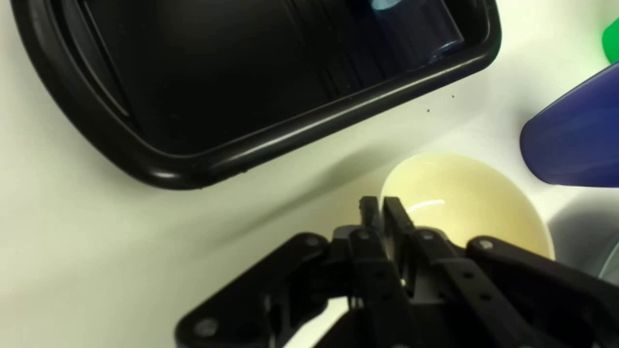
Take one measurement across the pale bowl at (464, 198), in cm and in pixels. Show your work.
Physical size ≈ 8.2 cm
Opposite edges: (395, 168), (552, 243)
Size in pixels = √((552 − 395)² + (243 − 168)²) = 174 px
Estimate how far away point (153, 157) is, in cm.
14.6
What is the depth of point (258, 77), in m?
0.196
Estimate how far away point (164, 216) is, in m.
0.170
